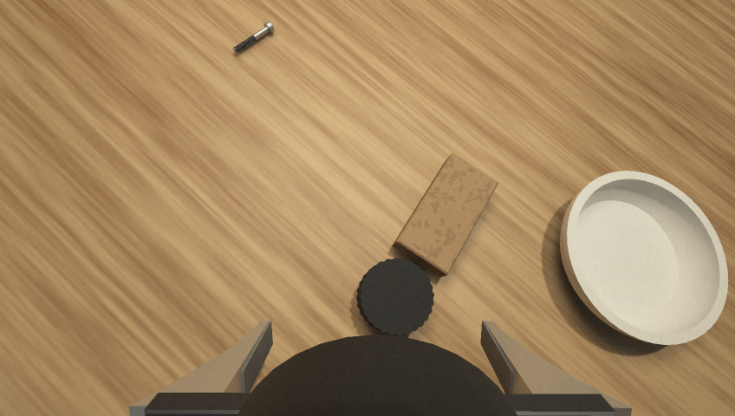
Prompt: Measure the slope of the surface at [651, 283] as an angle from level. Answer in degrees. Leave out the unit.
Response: 0

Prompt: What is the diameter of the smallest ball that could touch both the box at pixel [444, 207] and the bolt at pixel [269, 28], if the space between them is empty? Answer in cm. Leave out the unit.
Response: 11.2

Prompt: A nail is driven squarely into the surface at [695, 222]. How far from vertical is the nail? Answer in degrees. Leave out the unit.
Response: 79

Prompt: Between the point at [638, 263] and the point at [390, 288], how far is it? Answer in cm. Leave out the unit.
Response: 12.7

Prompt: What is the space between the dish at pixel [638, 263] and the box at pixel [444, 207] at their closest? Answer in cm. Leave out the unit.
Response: 3.4

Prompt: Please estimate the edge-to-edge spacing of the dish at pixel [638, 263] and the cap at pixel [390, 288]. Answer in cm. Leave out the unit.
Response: 6.3

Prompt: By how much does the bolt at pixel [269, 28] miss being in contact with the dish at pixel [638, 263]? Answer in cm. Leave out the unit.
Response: 17.1

